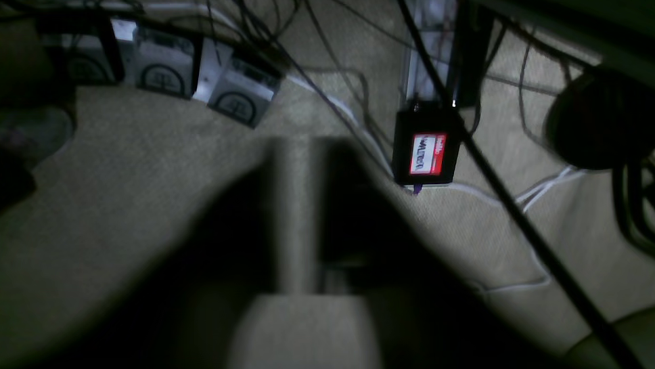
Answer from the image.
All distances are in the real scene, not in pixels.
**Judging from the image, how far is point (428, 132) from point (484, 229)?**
Just about 14 inches.

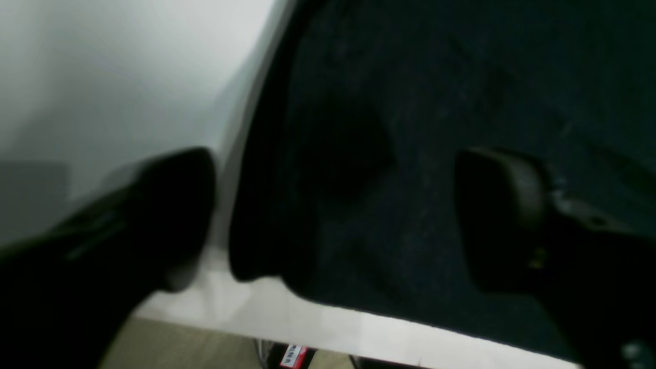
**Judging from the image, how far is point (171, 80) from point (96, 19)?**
Just about 1 inch.

